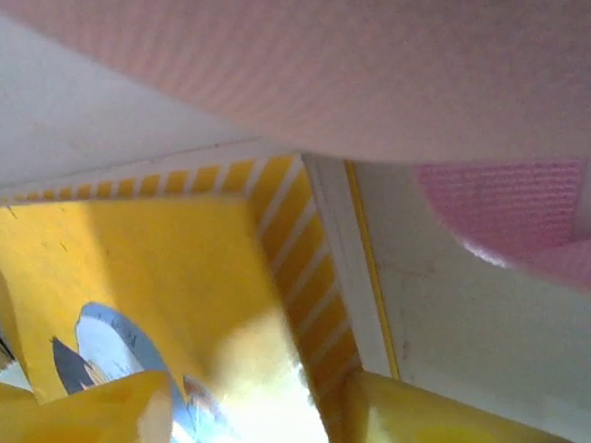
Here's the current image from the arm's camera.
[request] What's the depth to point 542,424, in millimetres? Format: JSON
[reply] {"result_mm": 94}
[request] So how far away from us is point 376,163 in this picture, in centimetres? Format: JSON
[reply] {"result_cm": 8.8}
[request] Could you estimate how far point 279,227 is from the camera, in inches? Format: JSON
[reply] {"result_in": 3.1}
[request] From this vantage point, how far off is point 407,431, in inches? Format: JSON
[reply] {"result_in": 2.8}
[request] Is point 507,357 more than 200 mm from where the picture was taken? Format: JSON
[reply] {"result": false}
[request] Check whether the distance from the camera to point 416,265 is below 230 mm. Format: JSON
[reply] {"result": true}
